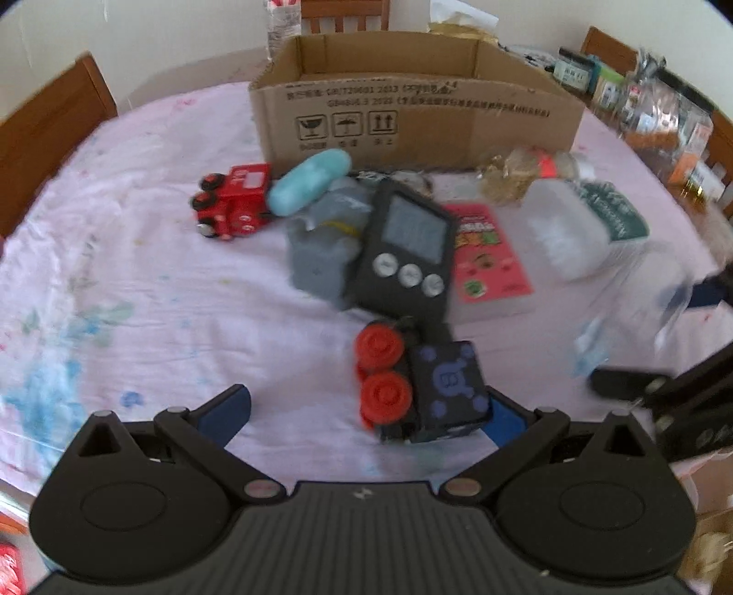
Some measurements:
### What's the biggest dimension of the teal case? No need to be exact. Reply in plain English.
The object referred to as the teal case is roughly 2in long.

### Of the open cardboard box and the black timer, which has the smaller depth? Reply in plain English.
The nearer to the camera, of the open cardboard box and the black timer, is the black timer.

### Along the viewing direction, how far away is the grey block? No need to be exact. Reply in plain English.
The depth of the grey block is 6in.

